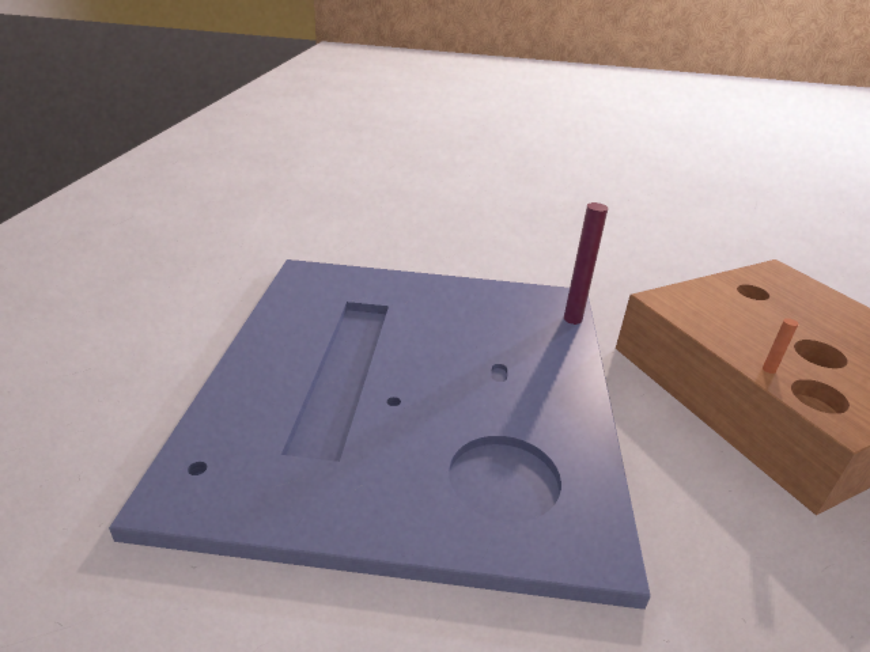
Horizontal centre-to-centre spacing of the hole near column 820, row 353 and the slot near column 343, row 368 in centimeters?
22.8

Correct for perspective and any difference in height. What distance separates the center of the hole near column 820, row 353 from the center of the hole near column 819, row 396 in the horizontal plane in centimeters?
3.6

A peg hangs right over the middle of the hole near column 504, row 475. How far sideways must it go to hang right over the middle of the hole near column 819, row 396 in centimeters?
13.8

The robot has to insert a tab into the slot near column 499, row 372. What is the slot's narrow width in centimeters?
0.8

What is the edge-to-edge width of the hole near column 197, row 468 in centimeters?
0.8

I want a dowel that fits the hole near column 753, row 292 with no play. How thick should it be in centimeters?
1.7

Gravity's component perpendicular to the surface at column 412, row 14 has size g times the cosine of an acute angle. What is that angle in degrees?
90

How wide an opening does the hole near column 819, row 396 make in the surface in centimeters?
2.3

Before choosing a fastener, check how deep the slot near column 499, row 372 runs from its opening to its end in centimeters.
0.3

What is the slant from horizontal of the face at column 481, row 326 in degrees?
0

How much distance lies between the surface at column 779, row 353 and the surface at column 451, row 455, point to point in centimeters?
15.1

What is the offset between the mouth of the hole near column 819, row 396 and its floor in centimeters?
0.9

